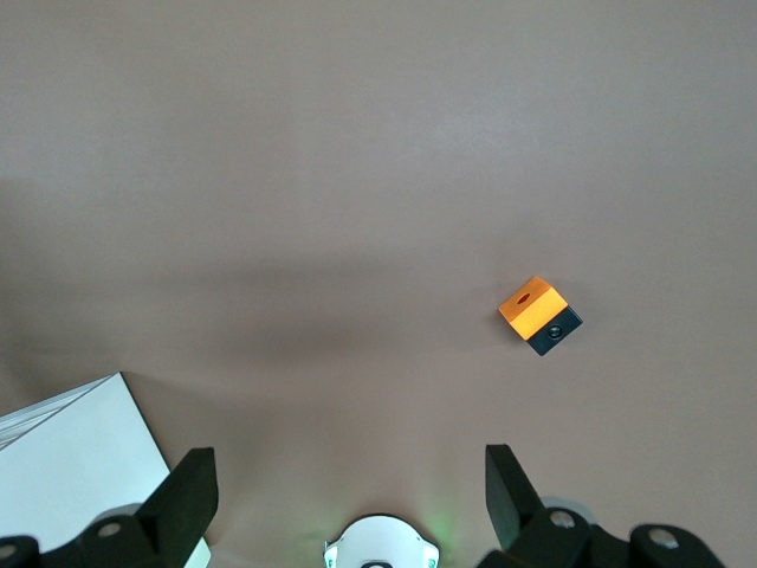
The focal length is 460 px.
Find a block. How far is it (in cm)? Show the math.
Position in the image: (537, 312)
Opposite edges: (518, 290), (561, 339)
Span in the image = √((561 − 518)² + (339 − 290)²) = 65 px
Real span ≈ 9.0 cm
Distance from the camera = focal length × real span ÷ span in the image = 460 × 9.0 ÷ 65 = 63.7 cm
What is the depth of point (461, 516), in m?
0.739
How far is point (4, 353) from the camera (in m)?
0.702
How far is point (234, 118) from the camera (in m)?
0.615
